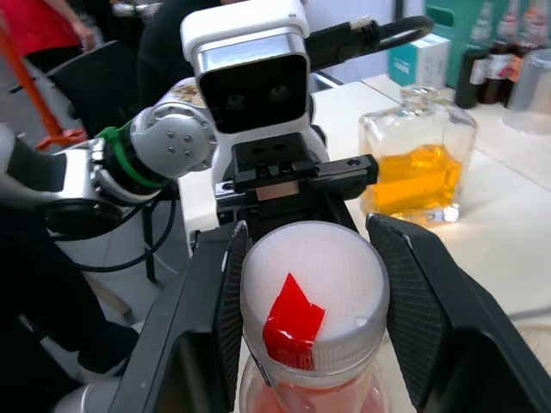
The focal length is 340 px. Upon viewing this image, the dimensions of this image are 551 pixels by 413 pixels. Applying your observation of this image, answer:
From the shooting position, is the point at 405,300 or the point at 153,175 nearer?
the point at 405,300

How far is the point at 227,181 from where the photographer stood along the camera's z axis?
0.505 ft

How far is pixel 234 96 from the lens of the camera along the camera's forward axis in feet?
0.43

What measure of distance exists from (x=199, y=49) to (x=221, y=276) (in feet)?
0.29

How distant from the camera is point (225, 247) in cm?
7.6

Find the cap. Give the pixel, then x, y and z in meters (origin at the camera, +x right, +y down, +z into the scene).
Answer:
[312,291], at (0.008, 0.020, 0.078)

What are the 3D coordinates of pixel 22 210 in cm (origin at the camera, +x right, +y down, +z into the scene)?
(-20.0, 0.6, 26.6)

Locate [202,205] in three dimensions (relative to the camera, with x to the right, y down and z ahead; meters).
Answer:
(-0.095, 0.003, 0.443)

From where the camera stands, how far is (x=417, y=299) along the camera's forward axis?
67mm

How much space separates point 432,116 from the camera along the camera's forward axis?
0.30 m

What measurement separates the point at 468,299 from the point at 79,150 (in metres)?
0.31

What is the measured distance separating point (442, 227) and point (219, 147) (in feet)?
0.93

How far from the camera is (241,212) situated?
5.67 inches

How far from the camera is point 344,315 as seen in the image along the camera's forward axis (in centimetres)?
7.3

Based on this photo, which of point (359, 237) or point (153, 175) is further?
point (153, 175)

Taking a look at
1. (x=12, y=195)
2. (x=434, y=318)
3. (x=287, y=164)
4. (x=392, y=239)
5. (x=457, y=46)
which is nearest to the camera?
(x=434, y=318)

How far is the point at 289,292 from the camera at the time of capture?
0.08 metres

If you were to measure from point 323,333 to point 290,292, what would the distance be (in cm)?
1.2
